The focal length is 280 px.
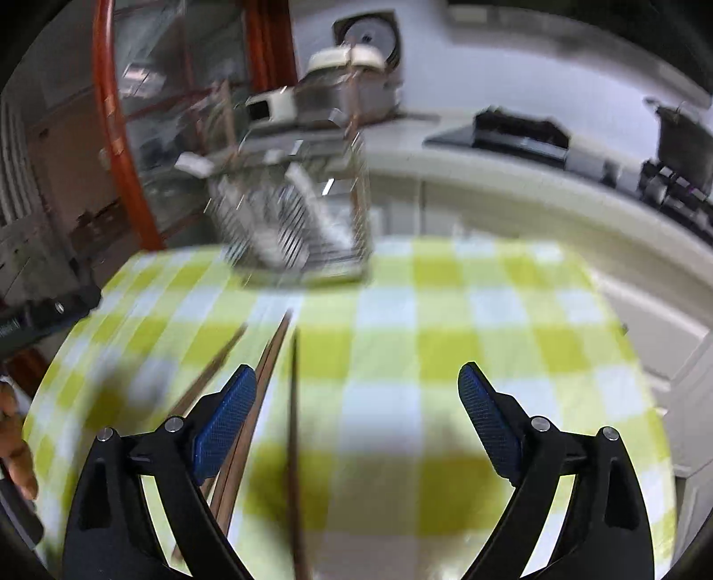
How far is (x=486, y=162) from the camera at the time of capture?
32.1cm

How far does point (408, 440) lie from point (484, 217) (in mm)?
351

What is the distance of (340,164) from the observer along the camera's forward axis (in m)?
0.201

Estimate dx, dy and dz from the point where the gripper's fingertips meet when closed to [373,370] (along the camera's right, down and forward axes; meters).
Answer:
(0.010, 0.024, 0.084)

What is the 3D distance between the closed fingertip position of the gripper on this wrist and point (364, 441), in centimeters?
7.5

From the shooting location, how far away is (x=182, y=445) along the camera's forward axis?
2.39 inches

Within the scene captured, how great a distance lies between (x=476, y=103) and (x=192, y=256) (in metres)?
0.914

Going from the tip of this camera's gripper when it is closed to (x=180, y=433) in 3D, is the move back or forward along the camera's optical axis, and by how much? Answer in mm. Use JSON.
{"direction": "back", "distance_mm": 67}

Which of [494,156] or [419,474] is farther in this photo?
[494,156]

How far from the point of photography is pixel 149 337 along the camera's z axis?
25.7cm

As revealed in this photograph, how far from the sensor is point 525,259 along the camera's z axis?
12.10 inches

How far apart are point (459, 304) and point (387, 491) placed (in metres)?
0.185

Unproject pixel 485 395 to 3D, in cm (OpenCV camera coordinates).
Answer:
(4.6, 3.7, 8.9)

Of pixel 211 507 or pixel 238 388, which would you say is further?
pixel 211 507

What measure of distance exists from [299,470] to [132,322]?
1.013 ft

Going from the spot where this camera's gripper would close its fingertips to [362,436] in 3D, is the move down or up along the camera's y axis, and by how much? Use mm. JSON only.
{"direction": "down", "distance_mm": 61}

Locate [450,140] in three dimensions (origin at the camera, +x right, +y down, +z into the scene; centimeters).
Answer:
(16.5, -27.6, 41.8)

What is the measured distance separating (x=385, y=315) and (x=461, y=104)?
0.857 m

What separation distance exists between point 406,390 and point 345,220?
0.500 ft

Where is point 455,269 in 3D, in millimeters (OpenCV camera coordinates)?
(111, -29, 301)

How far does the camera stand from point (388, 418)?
0.181m

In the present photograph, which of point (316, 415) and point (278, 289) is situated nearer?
point (316, 415)

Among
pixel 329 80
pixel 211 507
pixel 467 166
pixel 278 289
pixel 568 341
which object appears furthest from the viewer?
pixel 329 80

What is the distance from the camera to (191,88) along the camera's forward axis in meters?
0.682

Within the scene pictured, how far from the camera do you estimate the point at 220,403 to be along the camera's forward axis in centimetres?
8.2

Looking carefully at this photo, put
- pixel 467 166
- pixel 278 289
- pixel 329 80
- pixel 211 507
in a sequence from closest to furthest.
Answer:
pixel 211 507 < pixel 278 289 < pixel 467 166 < pixel 329 80

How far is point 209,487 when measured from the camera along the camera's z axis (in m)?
0.138
